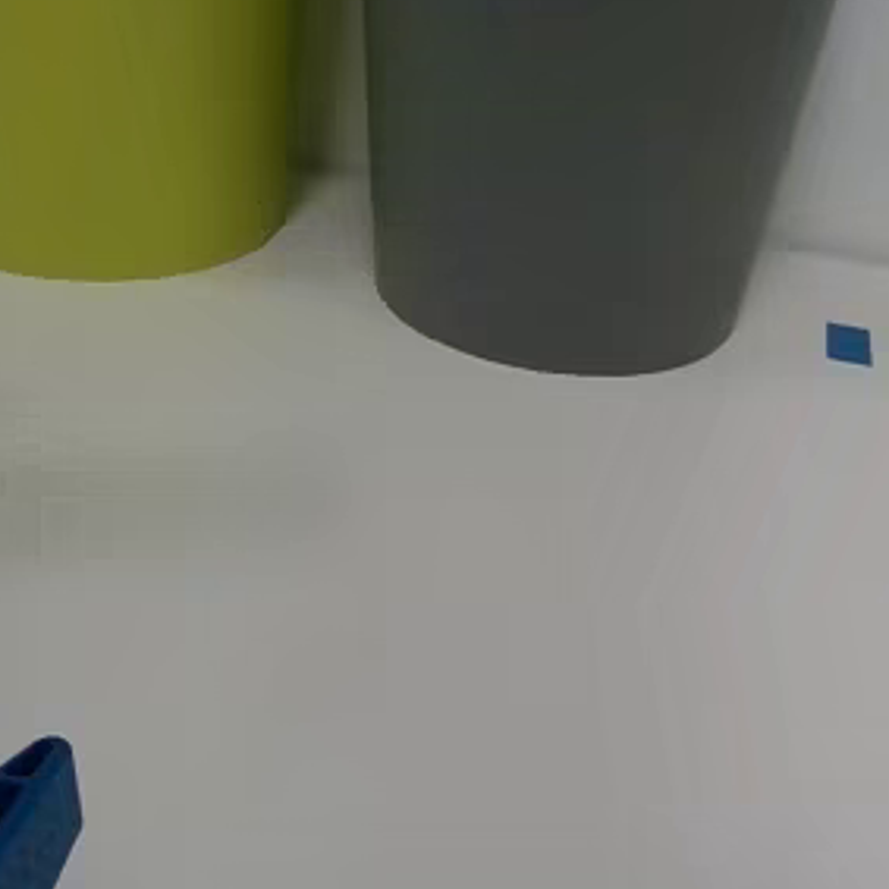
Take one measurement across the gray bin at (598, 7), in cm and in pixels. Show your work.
Real size ≈ 16.1 cm
Edges: (366, 4), (811, 64)
Size in the image = sqrt((811 - 366)^2 + (64 - 4)^2) = 449 px
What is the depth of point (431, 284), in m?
0.48
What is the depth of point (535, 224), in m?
0.44
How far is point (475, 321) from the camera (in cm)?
47.1
